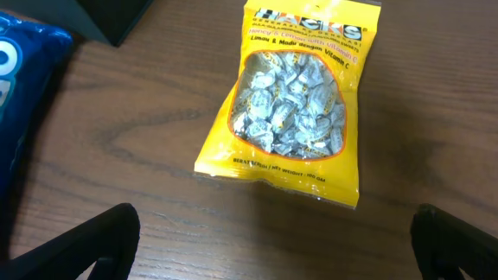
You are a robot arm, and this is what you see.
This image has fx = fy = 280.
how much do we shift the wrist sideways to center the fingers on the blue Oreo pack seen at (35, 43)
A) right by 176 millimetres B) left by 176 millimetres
B
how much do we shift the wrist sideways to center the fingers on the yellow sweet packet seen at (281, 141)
right by 4 millimetres
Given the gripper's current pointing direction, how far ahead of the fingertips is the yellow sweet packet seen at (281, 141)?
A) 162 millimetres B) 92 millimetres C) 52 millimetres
B
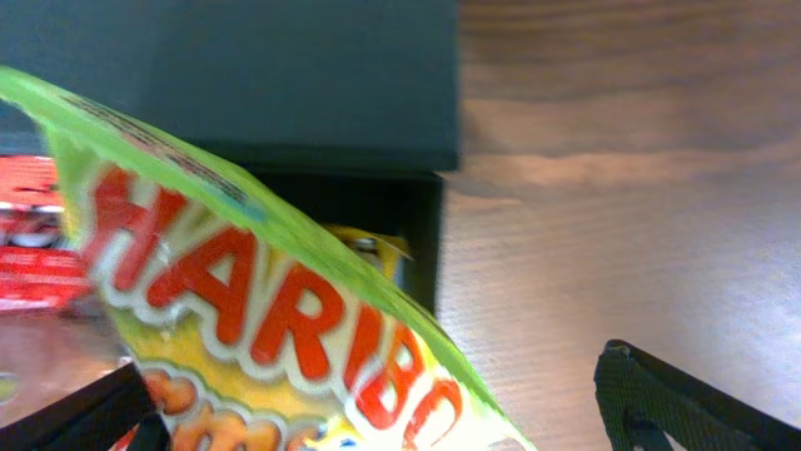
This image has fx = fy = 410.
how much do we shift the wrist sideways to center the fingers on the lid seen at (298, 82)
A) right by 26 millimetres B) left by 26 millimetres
B
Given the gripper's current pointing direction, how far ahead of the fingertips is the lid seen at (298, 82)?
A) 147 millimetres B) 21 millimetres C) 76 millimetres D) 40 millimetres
D
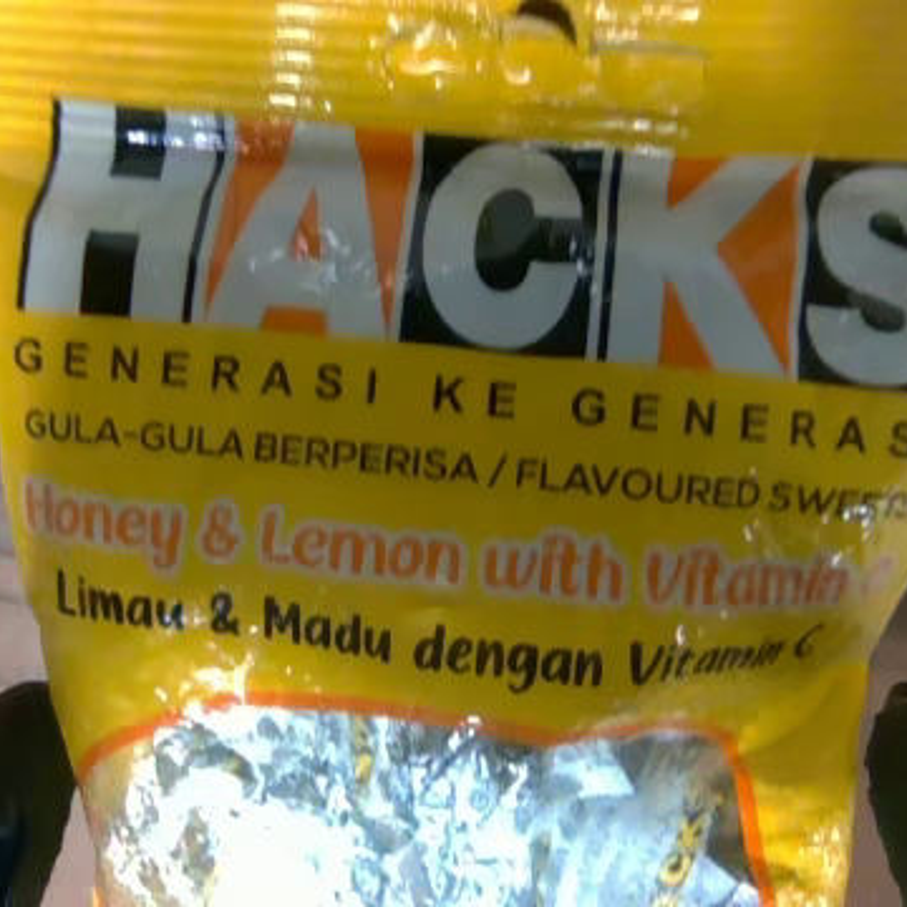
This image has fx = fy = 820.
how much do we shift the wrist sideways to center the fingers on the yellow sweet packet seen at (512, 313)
right by 4 millimetres
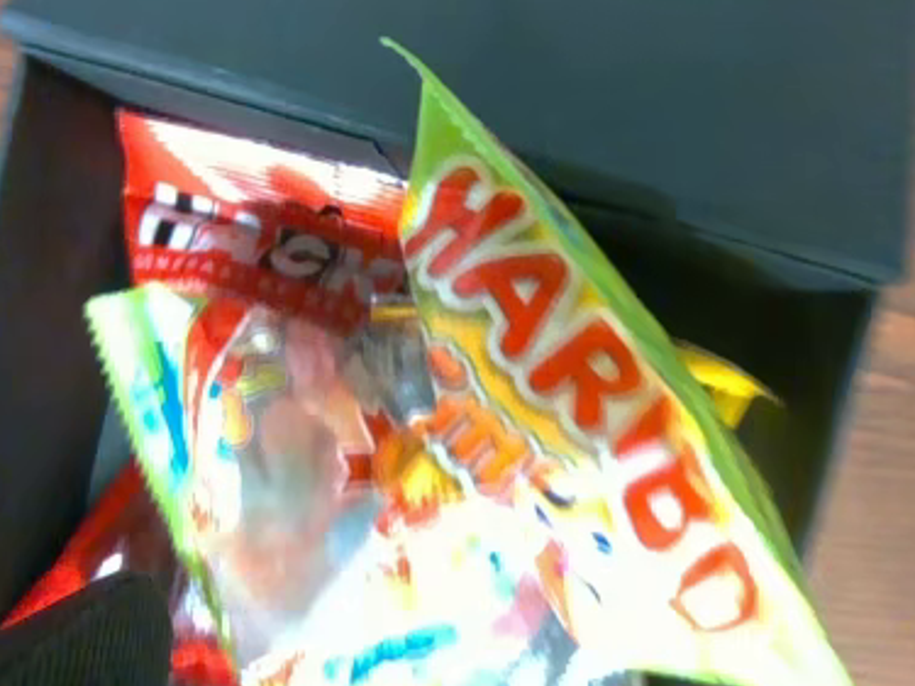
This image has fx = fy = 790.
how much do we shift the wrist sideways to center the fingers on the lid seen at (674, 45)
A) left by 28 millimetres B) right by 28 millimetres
B
